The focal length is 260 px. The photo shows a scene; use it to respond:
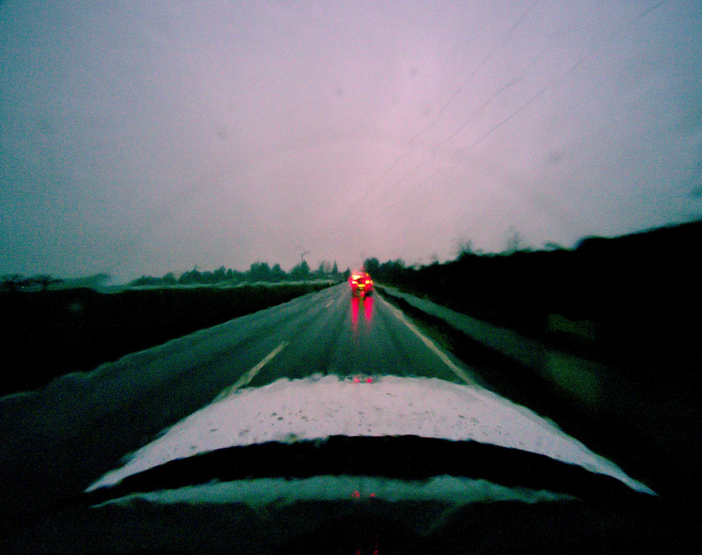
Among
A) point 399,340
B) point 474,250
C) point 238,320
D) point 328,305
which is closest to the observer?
point 399,340

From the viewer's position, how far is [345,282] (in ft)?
73.3

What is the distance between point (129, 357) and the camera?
5895 millimetres

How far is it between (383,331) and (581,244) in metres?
19.6

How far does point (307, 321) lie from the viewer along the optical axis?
934cm

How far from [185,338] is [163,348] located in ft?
3.05

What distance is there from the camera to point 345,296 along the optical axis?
22.2 m

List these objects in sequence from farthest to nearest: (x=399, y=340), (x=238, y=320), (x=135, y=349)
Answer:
(x=238, y=320)
(x=135, y=349)
(x=399, y=340)

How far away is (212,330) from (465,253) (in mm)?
42560

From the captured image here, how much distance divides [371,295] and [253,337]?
15558 mm

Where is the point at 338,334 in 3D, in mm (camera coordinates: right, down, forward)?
(-472, 1572, 7110)

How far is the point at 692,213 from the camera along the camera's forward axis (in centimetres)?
1436

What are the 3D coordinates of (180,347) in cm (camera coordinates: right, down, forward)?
(-444, 177, 664)

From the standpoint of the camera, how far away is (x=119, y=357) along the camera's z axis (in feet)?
20.8

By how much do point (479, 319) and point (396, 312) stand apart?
11.4 ft

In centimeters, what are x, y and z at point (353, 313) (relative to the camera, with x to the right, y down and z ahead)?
(-17, 318, 2220)

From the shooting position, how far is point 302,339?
6742mm

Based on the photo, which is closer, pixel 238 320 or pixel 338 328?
pixel 338 328

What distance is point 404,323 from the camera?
903cm

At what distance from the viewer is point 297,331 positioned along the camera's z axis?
760 cm

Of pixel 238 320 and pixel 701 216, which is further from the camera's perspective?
pixel 701 216

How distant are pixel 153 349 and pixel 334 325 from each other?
483 centimetres

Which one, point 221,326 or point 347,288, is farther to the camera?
point 347,288
